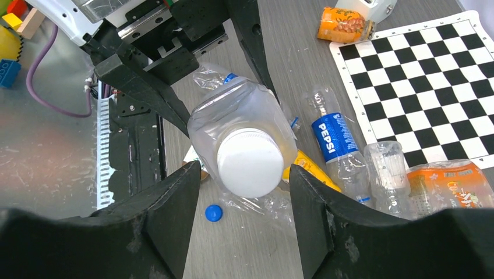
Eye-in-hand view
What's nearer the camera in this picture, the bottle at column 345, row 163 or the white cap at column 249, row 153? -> That's the white cap.
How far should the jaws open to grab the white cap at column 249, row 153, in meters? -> Looks like 0.039 m.
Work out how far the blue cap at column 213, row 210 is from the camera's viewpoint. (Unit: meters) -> About 0.446 m from the camera.
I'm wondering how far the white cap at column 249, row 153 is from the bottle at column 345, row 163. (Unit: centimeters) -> Looks like 31.8 cm.
